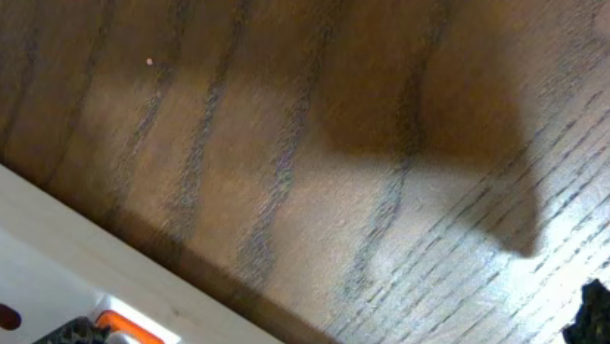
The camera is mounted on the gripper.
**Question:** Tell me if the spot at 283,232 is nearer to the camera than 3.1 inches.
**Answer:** no

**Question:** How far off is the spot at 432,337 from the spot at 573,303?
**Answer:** 1.4 inches

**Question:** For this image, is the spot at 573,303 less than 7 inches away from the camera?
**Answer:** yes

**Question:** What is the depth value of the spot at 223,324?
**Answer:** 4.5 inches

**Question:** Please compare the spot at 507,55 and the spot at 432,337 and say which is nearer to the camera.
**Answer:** the spot at 507,55

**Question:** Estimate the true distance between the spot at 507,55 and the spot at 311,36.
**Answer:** 1.5 inches

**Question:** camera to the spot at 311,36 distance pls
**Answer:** 3.7 inches

